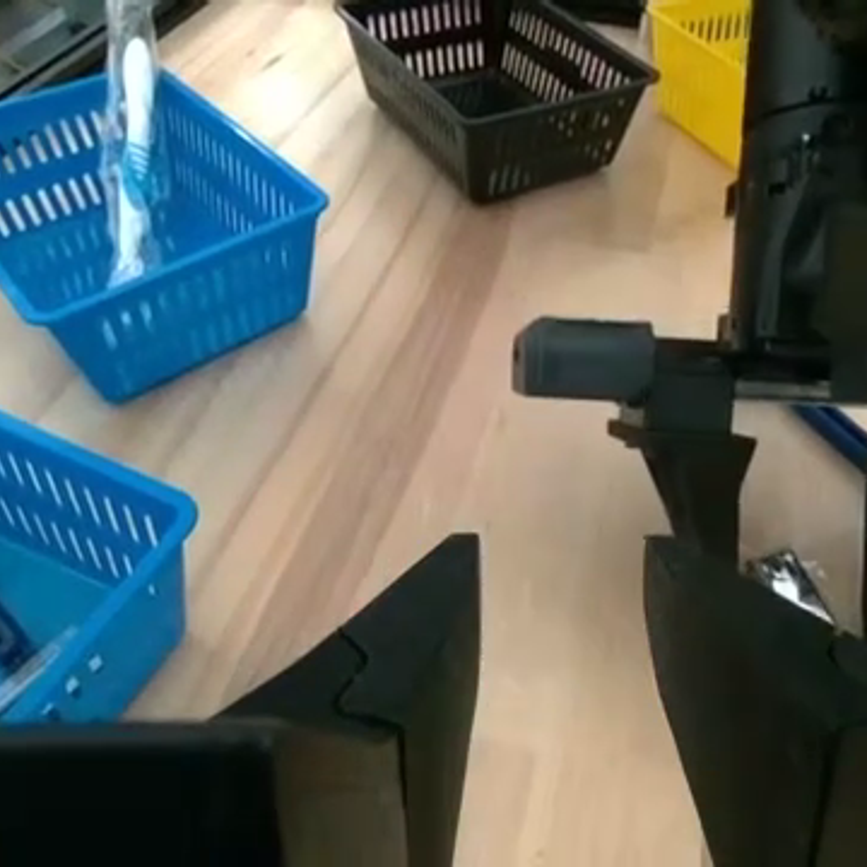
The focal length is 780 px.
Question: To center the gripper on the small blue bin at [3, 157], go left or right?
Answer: left

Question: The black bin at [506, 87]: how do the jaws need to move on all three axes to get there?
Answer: left 0.005 m / up 0.096 m / forward 0.422 m

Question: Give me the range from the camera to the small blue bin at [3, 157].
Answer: 0.334 m

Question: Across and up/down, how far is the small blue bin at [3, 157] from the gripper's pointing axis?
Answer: left 0.224 m / up 0.057 m

